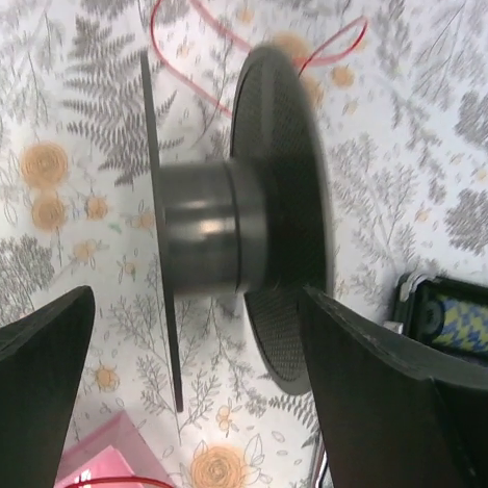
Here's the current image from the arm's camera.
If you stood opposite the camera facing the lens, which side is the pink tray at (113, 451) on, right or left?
right
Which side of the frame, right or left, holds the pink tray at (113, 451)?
left
